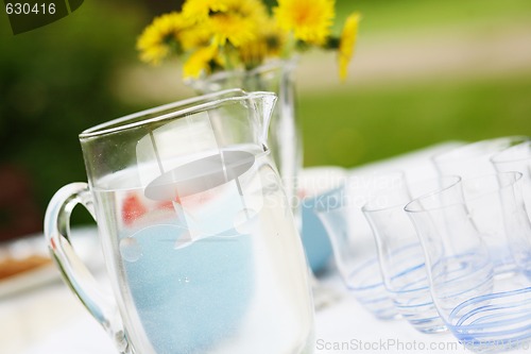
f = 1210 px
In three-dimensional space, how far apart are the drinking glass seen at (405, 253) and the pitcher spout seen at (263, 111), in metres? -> roughly 0.14 metres
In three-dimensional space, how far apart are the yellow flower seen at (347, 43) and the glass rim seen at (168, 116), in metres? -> roughly 0.24 metres
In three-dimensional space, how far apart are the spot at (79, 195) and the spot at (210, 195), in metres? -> roughly 0.10 metres
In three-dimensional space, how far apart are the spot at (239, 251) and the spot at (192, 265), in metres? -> roughly 0.03 metres
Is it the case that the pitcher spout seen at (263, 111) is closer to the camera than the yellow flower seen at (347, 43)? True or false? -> true
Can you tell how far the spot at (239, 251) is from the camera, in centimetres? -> The camera is 72 centimetres from the spot at (239, 251).
